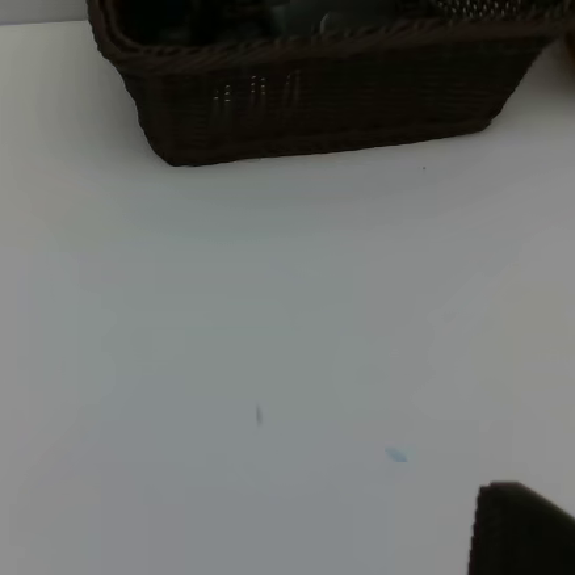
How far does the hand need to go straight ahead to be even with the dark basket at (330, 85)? Something like 401 millimetres.
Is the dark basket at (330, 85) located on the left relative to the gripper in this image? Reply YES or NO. NO.
